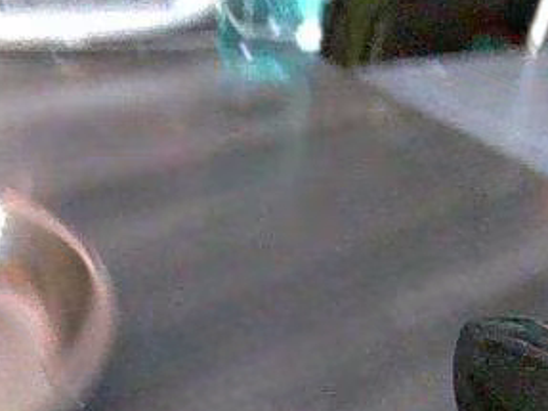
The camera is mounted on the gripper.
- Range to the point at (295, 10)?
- 21.3 inches
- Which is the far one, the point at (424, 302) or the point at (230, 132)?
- The point at (230, 132)
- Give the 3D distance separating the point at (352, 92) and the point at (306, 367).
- 11.7 inches
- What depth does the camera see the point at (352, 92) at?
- 20.8 inches
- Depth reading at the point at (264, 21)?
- 21.3 inches
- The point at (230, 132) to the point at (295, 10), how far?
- 5.3 inches
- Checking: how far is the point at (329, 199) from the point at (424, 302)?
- 3.5 inches
